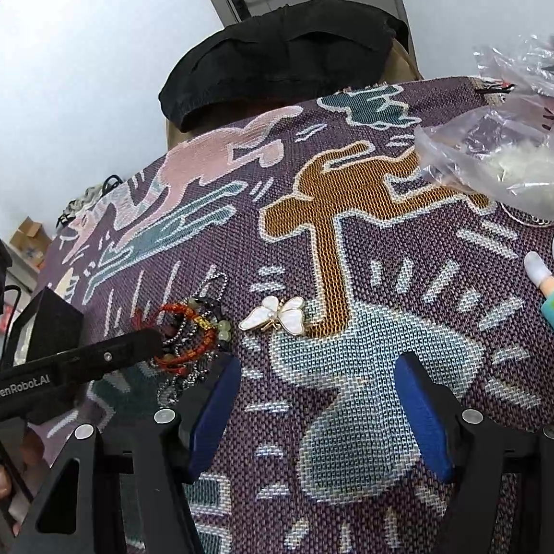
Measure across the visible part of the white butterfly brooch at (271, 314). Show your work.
Actual size ≈ 2.1 cm
Endpoints: (271, 328), (272, 295)
Apparent size = √((272 − 271)² + (328 − 295)²) = 33 px
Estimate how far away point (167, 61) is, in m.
1.06
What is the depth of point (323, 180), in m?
0.24
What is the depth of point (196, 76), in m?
0.43
